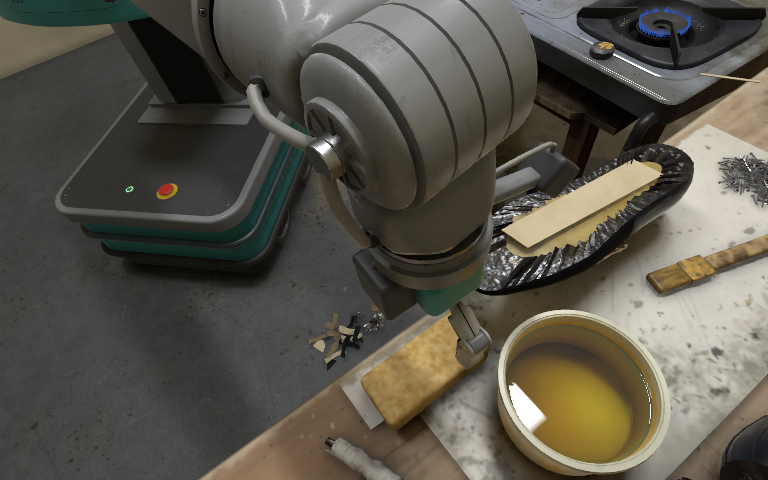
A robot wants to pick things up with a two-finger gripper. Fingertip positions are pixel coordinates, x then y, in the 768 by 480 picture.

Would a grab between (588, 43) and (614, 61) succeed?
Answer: Yes

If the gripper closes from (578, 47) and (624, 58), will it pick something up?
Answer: Yes

